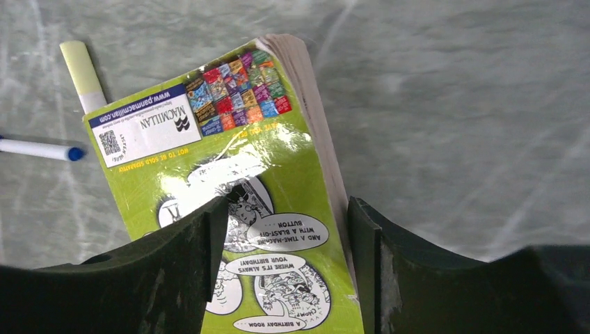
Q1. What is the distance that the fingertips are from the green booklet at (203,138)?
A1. Roughly 5.1 centimeters.

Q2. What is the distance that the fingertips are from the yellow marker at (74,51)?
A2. Roughly 15.6 centimeters.

